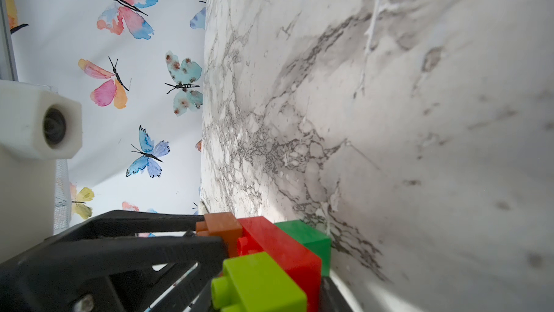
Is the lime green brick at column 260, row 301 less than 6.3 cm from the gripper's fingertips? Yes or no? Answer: yes
